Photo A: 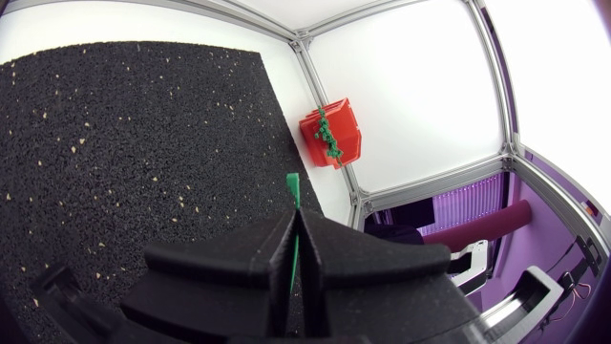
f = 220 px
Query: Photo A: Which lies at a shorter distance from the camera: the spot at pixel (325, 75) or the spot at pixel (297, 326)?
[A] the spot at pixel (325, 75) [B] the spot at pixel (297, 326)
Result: B
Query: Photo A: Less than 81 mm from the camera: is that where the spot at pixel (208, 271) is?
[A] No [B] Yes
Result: B
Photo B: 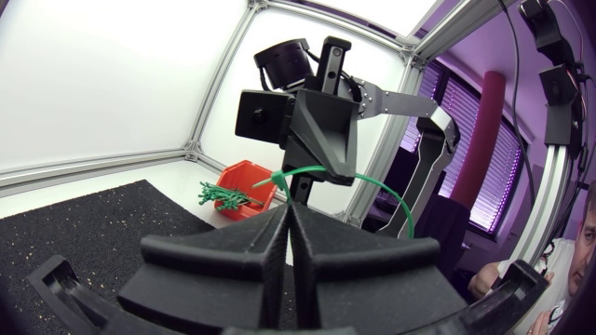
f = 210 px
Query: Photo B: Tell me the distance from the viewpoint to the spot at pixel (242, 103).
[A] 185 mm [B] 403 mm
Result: A
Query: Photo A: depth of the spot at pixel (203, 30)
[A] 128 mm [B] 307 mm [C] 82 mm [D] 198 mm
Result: B
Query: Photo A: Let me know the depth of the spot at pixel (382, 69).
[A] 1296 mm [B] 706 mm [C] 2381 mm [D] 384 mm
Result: B
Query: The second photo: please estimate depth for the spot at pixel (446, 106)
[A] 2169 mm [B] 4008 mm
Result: A
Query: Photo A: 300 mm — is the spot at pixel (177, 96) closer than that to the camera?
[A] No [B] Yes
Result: B
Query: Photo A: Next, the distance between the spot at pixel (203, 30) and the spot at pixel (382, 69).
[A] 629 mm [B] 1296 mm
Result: A
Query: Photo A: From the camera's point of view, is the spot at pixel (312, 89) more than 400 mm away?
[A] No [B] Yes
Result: B
